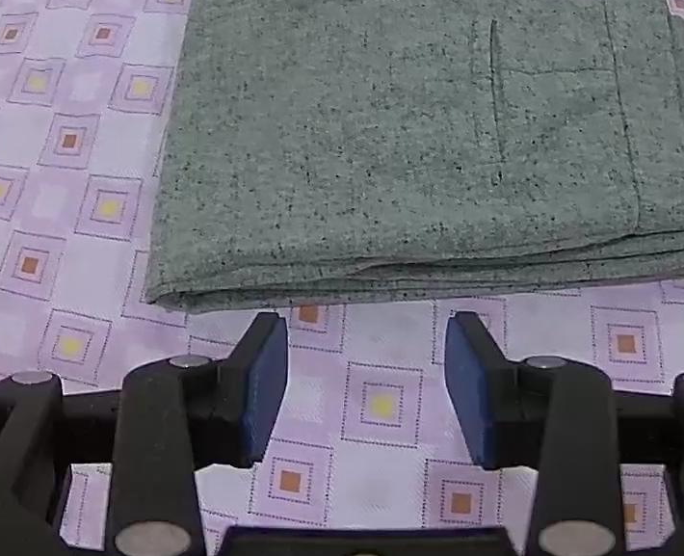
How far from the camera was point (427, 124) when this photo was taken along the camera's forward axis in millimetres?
325

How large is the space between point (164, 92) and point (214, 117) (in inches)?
1.83

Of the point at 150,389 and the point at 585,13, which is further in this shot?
the point at 585,13

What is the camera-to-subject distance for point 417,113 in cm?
33.2

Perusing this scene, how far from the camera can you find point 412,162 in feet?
1.03

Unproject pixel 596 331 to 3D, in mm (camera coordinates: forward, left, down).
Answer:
(299, -109, 26)

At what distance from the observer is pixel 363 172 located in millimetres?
319

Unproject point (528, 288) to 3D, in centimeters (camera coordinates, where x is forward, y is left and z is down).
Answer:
(30.5, -8.0, 0.6)

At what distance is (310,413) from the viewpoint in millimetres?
289

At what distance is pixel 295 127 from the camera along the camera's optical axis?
342mm

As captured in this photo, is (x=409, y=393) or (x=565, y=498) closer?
(x=565, y=498)

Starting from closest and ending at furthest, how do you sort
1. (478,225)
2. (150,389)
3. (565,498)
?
(565,498) < (150,389) < (478,225)

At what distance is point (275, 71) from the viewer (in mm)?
360

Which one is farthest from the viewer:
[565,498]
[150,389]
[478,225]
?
[478,225]

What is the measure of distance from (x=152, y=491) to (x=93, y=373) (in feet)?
0.82

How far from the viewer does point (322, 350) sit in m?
0.30

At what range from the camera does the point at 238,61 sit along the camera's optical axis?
1.203 ft

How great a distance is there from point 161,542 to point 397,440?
224 millimetres

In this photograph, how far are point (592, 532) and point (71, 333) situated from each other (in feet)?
0.95

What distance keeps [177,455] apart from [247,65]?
12.37 inches

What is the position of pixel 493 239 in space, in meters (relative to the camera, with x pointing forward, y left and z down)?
(0.287, -0.061, -0.015)

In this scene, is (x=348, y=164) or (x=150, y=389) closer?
(x=150, y=389)

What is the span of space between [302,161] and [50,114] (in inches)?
6.24
